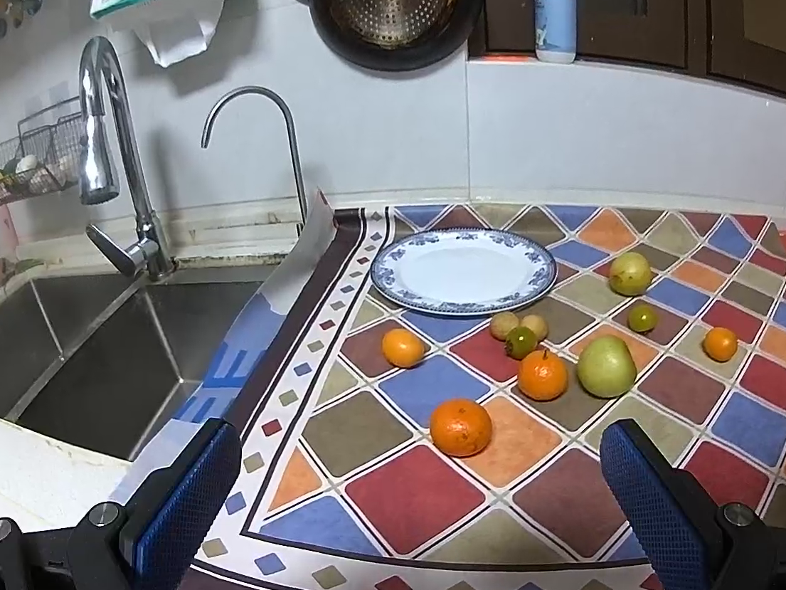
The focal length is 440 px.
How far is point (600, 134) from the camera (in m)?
0.566
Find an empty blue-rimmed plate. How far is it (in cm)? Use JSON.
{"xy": [397, 290], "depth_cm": 48.0}
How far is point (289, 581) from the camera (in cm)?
20.7
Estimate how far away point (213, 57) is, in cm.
53.5
